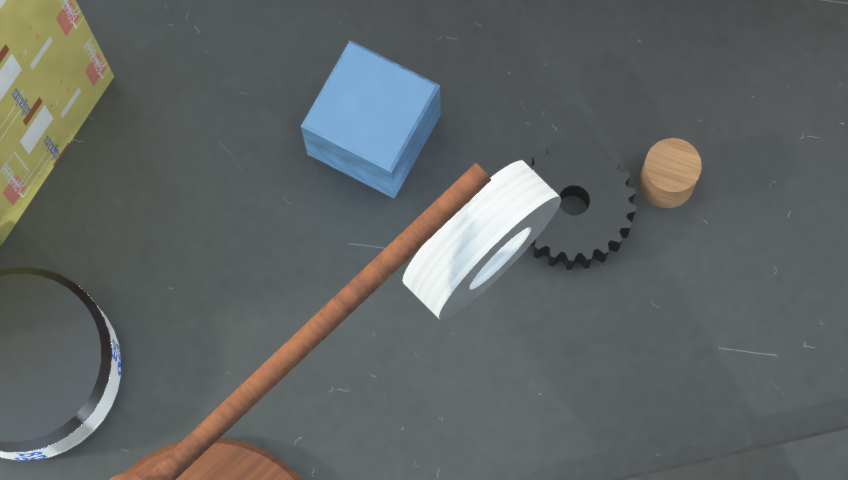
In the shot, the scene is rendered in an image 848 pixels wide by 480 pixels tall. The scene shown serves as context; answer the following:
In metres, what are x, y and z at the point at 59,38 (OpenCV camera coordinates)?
(-0.160, -0.088, 0.864)

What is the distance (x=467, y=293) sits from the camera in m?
0.729

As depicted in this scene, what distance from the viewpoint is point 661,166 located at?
35.91 inches

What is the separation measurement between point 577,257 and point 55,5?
265 millimetres

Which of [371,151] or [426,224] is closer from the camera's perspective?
[426,224]

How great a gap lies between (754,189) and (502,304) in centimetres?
13.2

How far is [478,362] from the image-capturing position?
0.919 meters

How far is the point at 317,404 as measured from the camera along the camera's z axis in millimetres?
915

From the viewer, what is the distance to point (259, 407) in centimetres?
91.5

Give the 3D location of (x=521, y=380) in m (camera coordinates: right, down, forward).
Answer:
(0.045, 0.065, 0.917)

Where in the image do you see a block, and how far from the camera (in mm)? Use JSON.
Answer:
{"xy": [371, 119], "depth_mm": 900}

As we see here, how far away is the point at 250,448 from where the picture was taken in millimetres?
898

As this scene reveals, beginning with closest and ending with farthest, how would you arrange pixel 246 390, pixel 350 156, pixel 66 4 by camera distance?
1. pixel 246 390
2. pixel 66 4
3. pixel 350 156

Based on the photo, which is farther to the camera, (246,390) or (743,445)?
(743,445)

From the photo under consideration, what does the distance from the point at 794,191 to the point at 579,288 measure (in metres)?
0.113

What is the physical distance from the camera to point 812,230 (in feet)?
3.059

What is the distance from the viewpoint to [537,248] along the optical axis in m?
0.913

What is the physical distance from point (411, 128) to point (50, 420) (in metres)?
0.208
